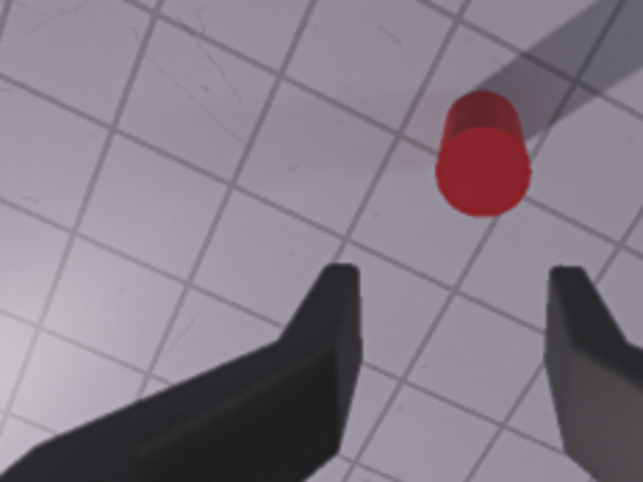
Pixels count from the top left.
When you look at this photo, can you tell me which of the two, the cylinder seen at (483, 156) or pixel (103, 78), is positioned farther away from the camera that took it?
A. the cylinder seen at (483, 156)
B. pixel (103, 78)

B

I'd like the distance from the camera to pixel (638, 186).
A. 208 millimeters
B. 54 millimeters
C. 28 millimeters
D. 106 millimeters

A

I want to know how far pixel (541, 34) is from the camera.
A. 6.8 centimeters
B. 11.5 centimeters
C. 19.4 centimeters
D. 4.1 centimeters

C

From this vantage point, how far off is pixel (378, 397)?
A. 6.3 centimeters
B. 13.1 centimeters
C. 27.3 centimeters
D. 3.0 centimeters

C

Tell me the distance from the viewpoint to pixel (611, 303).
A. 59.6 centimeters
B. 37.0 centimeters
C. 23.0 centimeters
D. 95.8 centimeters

C

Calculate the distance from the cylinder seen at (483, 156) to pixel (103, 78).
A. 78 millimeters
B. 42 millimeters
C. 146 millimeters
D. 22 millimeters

C

